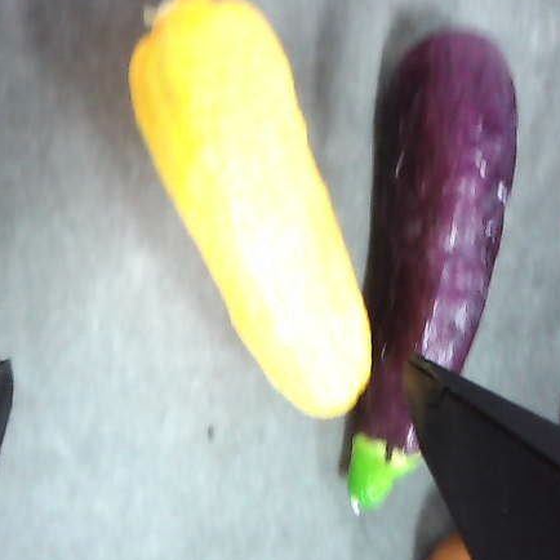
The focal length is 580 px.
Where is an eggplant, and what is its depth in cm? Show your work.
Location: (447, 220)
Opposite edges: (367, 267), (491, 279)
Apparent size = sqrt((491 - 367)^2 + (279 - 267)^2) = 125 px
Real size ≈ 4.4 cm
Distance from the camera = focal length * real size / apparent size = 580 * 4.4 / 125 = 20.4 cm
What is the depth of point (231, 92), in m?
0.148
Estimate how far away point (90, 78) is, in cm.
17.2
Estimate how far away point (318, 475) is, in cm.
23.2
